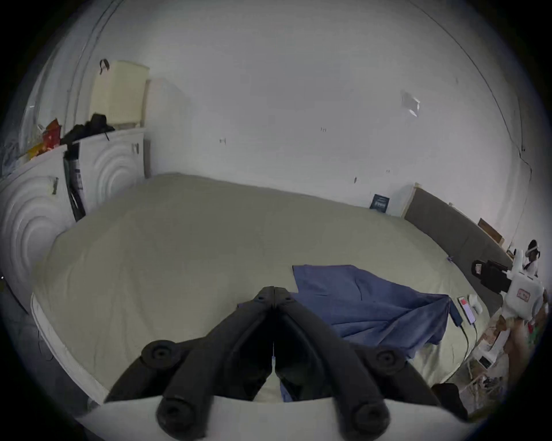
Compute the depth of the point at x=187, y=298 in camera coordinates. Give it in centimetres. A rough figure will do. It's about 29 centimetres away.
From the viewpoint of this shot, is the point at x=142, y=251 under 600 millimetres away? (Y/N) Y
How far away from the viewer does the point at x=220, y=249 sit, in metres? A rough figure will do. About 0.45 metres.
